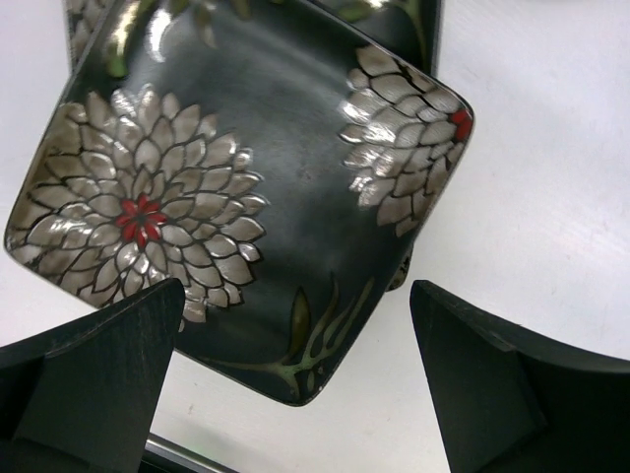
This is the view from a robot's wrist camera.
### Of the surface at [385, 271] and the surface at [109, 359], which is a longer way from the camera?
My answer is the surface at [385, 271].

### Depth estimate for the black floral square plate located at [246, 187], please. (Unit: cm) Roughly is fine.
It's about 22 cm away.

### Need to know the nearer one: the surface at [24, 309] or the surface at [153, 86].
The surface at [153, 86], it seems.

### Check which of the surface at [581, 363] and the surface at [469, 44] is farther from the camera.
Probably the surface at [469, 44].

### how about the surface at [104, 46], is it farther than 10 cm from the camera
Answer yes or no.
Yes

